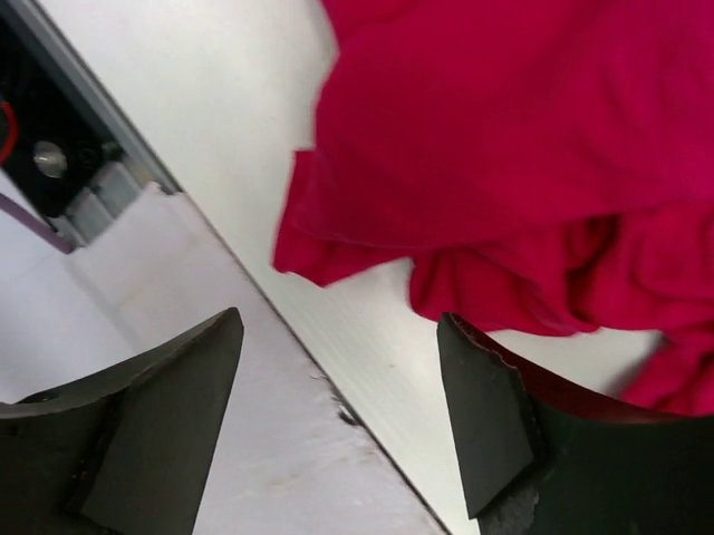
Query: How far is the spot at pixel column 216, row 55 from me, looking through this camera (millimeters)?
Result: 204mm
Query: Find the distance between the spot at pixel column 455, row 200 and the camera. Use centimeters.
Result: 15.2cm
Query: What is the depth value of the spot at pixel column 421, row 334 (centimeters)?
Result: 22.5cm
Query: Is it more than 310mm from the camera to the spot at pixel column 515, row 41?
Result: no
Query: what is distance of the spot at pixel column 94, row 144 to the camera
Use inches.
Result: 9.2in
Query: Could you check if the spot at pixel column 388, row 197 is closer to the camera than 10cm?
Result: no
